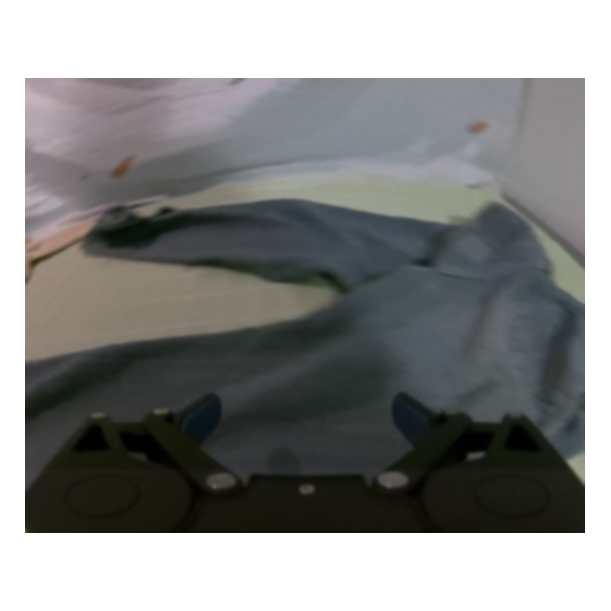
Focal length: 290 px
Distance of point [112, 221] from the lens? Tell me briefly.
I'd estimate 37.2 centimeters.
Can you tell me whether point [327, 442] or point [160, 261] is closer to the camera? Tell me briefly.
Closer: point [327, 442]
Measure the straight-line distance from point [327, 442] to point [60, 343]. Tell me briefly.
I get 34.5 centimeters.
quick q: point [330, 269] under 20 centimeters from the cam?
No.
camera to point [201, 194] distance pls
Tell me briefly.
Looks like 56.4 centimeters.
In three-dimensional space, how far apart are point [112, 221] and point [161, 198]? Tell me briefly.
Roughly 20.4 centimeters.
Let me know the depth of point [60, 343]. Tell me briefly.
27.5 centimeters or so.
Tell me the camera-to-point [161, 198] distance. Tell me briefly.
Depth: 55.1 centimeters.
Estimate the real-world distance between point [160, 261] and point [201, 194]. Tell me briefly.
Straight line: 24.7 centimeters.
